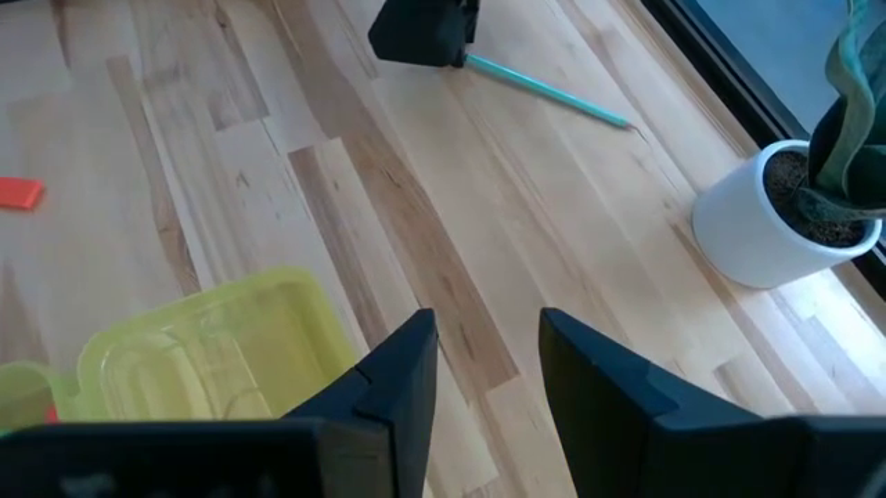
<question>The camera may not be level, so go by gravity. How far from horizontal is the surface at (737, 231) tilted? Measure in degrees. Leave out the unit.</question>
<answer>88</answer>
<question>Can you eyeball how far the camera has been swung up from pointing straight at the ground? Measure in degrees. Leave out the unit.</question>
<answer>24</answer>
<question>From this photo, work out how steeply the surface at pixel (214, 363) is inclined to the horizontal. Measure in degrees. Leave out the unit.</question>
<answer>1</answer>
